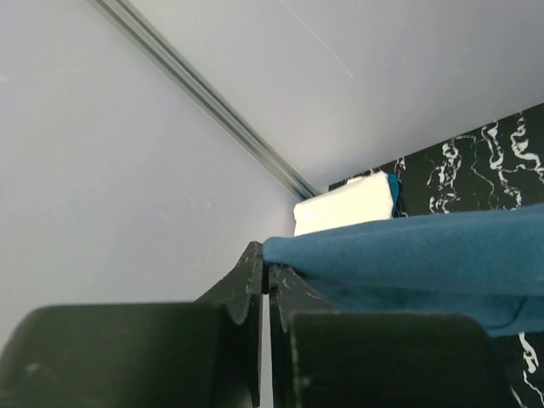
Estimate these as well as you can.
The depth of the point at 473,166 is 0.59 m.
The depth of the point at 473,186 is 0.57 m.
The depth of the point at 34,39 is 0.40 m.
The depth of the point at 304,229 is 0.70 m.
